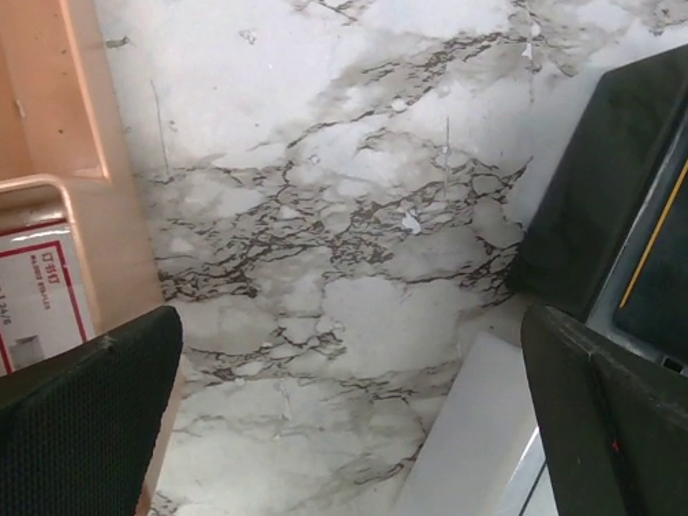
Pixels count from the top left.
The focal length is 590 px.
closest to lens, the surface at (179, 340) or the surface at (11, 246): the surface at (179, 340)
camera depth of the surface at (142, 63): 21.5 cm
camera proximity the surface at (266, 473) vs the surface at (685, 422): the surface at (685, 422)
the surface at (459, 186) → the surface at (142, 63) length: 12.8 cm
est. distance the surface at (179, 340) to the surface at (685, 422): 11.6 cm
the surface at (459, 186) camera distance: 23.8 cm
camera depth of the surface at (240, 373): 23.3 cm
